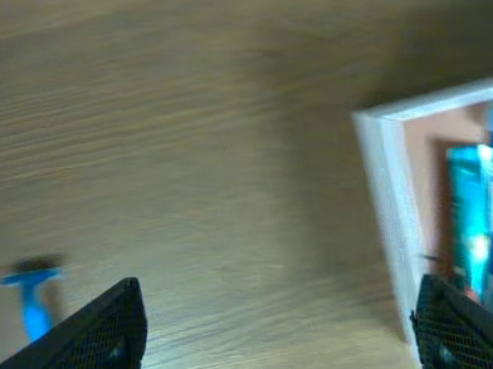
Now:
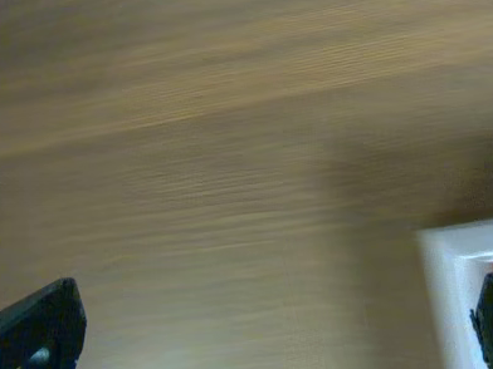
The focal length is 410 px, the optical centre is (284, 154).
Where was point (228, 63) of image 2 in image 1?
out of view
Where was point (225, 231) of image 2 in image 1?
[157, 131]
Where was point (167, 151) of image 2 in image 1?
[85, 52]
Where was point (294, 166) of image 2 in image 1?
[222, 57]
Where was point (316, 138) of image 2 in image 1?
[241, 26]
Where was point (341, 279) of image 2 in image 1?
[277, 167]
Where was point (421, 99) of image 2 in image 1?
out of view
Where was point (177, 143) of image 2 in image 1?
[95, 42]
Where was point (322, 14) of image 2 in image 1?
out of view
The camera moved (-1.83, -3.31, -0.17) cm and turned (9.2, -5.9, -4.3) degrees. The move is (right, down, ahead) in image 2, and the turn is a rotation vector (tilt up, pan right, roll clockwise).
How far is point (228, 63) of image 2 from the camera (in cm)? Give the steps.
Same point in image 1: out of view, so can't triangulate
Depth ≈ 32.1 cm
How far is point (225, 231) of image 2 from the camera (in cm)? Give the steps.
Same point in image 1: (157, 131)
Lens distortion: small
Without the rotation = (157, 131) rotated by (-9.2, 5.9, 4.3) degrees = (201, 189)
Disparity in y = 189 - 231 = -42 px
Pixels from centre = 189 - 154 = 35 px
Depth = (focal length · move down - pixels from centre · move ahead) / disparity = (410 · (-3.31) - 35 · (-0.17)) / (-42) = (-1357.1 - (-5.95)) / (-42) = -1351.15 / (-42) = 32.2 cm
